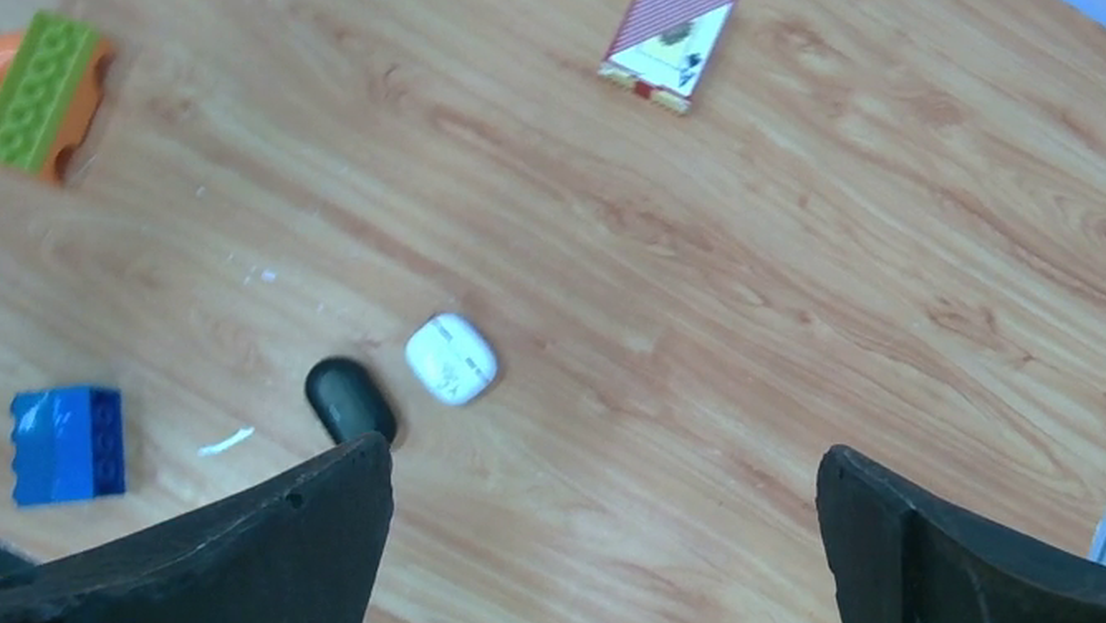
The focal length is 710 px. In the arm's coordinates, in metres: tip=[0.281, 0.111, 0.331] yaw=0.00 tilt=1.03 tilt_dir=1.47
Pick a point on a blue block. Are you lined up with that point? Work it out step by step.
Blue block: pixel (67, 436)
Where the gripper would land if lowered vertically: (552, 460)
Error right in the picture ≈ -0.273 m
Error up in the picture ≈ 0.013 m
Picture right, in the arm's axes = (cos(yaw), sin(yaw)) = (cos(0.00), sin(0.00)) = (1.000, 0.000)
Picture up, in the arm's axes = (-sin(yaw), cos(yaw)) = (0.000, 1.000)
Move = error right × picture right + error up × picture up = -0.273 × (1.000, 0.000) + 0.013 × (0.000, 1.000) = (-0.273, 0.013) m
Target = tip + move = (0.281, 0.111) + (-0.273, 0.013) = (0.008, 0.124) m
Distance to move = √((-0.273)² + 0.013²) = 0.273 m
Lined up (within 0.02 m)? 0.273 ≥ 0.02, so no
